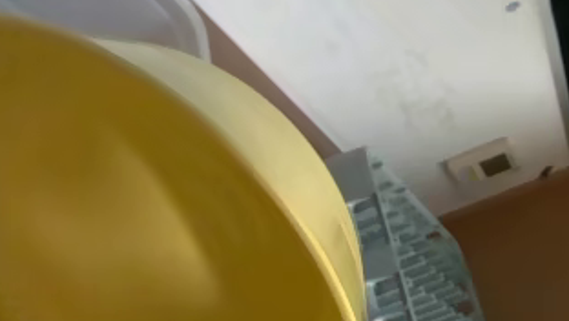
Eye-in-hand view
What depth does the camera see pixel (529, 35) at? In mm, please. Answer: 806 mm
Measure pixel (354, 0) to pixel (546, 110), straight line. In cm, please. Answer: 46.7 cm
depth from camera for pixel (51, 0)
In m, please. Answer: 0.380 m
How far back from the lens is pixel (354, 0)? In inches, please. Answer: 28.1 in
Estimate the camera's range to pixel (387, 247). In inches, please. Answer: 25.4 in
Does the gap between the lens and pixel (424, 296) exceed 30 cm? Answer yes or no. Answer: Yes
